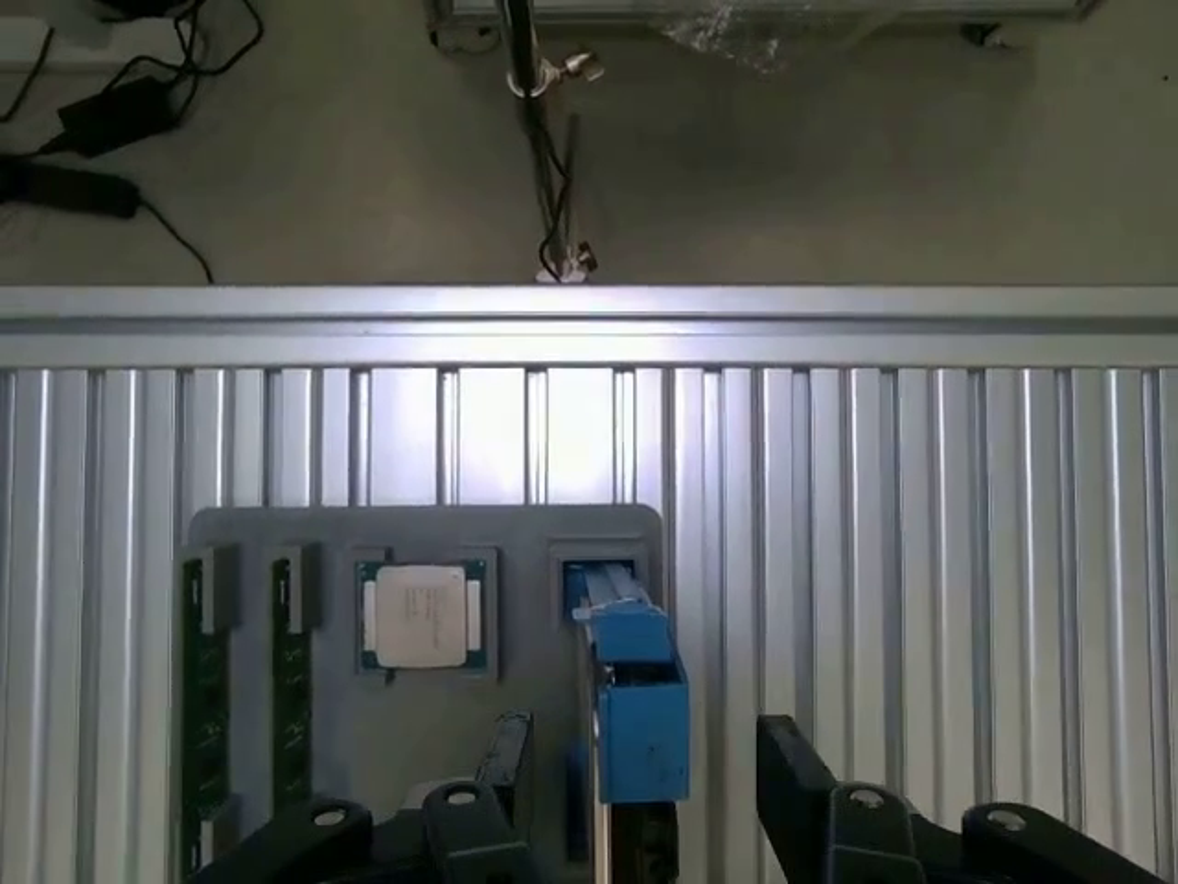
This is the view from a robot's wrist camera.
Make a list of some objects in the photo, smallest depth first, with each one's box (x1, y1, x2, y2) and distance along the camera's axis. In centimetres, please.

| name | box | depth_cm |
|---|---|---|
| blue plastic connector | [565, 564, 690, 803] | 16.0 |
| green RAM module | [180, 554, 230, 875] | 29.6 |
| green RAM module | [271, 558, 311, 814] | 29.8 |
| gray plastic tray | [186, 505, 664, 878] | 31.0 |
| clear plastic wrap | [653, 0, 900, 74] | 108.3 |
| black power adapter | [52, 76, 179, 158] | 115.4 |

